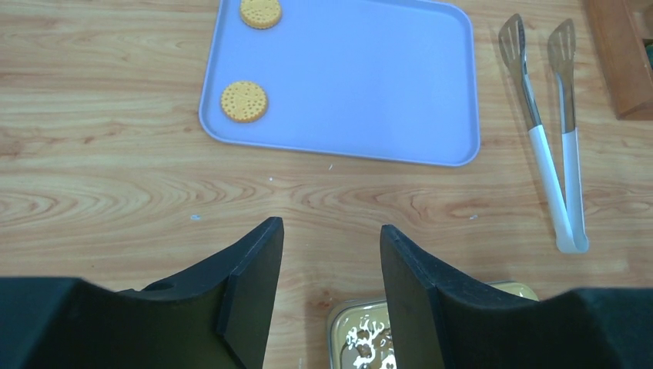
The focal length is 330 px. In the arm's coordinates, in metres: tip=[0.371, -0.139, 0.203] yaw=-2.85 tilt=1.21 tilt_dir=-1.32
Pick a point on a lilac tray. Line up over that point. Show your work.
Lilac tray: at (361, 67)
Where the gripper would land: (309, 268)
Gap right in the image ≈ 0.050 m
Gap up in the image ≈ 0.232 m
Image right, in the arm's axes = (cos(yaw), sin(yaw)) = (cos(-2.85), sin(-2.85)) = (-0.958, -0.287)
Image up, in the arm's axes = (-sin(yaw), cos(yaw)) = (0.287, -0.958)
Move = gap right × image right + gap up × image up = 0.050 × (-0.958, -0.287) + 0.232 × (0.287, -0.958) = (0.019, -0.237) m
Goal = tip + move = (0.371, -0.139) + (0.019, -0.237) = (0.390, -0.376) m
Distance to move = √(0.019² + (-0.237)²) = 0.238 m
Lined up to begin with (within 0.02 m)? 0.238 ≥ 0.02, so no
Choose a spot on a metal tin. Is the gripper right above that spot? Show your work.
Metal tin: at (361, 347)
Where the gripper would land: (309, 268)
Gap right in the image ≈ 0.041 m
Gap up in the image ≈ -0.066 m
Image right, in the arm's axes = (cos(yaw), sin(yaw)) = (cos(-2.85), sin(-2.85)) = (-0.958, -0.287)
Image up, in the arm's axes = (-sin(yaw), cos(yaw)) = (0.287, -0.958)
Move = gap right × image right + gap up × image up = 0.041 × (-0.958, -0.287) + (-0.066) × (0.287, -0.958) = (-0.058, 0.051) m
Goal = tip + move = (0.371, -0.139) + (-0.058, 0.051) = (0.313, -0.088) m
Distance to move = √((-0.058)² + 0.051²) = 0.077 m
Lined up (within 0.02 m)? 0.077 ≥ 0.02, so no
